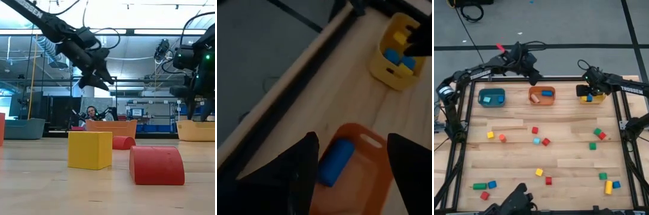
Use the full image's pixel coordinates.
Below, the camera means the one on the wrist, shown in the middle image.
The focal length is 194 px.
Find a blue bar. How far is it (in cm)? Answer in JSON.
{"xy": [336, 161], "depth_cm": 25.3}
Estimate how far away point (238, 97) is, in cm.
118.0
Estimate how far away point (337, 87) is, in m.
0.346
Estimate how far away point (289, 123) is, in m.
0.290
